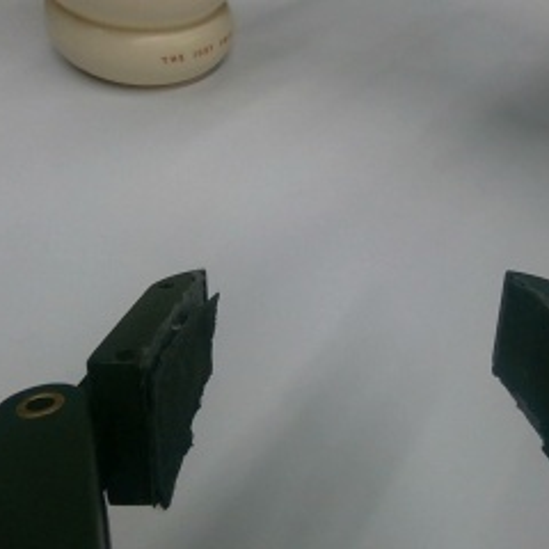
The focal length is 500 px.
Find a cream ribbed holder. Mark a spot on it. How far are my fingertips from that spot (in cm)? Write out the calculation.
Where the fingertips would meet: pixel (353, 307), depth ~ 11.4 cm
Cream ribbed holder: pixel (145, 42), depth ~ 25.1 cm
Ahead = object depth - fingertip depth = 25.1 - 11.4 = 13.7 cm
Right of the fingertips ~ -9.4 cm
Down from the fingertips ~ -12.6 cm
Straight-line distance = sqrt(ahead**2 + right**2 + down**2) = sqrt(13.7**2 + (-9.4)**2 + (-12.6)**2) = 20.9 cm
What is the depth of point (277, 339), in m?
0.196
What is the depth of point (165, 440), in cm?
7.5
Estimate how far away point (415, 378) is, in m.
0.196
